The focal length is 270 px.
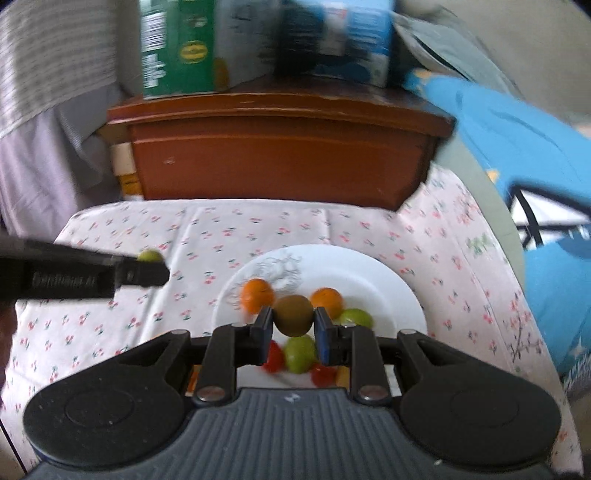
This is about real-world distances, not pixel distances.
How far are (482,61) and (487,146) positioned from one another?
0.23 m

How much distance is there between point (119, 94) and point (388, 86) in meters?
0.66

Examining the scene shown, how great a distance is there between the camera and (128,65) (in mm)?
549

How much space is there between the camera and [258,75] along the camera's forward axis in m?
0.44

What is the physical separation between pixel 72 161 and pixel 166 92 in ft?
1.09

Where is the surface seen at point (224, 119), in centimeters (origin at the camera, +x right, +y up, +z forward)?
(-9.0, 16.9, 32.9)

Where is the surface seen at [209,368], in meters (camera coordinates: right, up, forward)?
(-0.022, -0.033, 0.067)

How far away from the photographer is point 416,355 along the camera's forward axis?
7.1cm

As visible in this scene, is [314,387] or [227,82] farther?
[227,82]

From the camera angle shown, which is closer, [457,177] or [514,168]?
[514,168]

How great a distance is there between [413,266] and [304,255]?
0.14m

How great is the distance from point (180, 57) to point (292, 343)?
1.151 ft

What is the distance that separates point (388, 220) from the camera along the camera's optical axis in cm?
38.9

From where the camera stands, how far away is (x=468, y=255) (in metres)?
0.26

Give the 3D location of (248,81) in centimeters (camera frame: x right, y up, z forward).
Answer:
(-7.0, 26.7, 38.2)

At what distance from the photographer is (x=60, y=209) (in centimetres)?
46.8

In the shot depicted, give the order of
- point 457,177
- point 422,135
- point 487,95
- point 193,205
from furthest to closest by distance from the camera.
point 193,205 > point 422,135 > point 457,177 > point 487,95

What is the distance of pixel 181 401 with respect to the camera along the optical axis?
0.168 ft

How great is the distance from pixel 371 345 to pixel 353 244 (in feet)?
0.92

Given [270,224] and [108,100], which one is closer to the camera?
[270,224]

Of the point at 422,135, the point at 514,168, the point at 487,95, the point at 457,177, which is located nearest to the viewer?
the point at 514,168

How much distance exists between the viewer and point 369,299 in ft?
0.93

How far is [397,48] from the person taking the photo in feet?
1.31
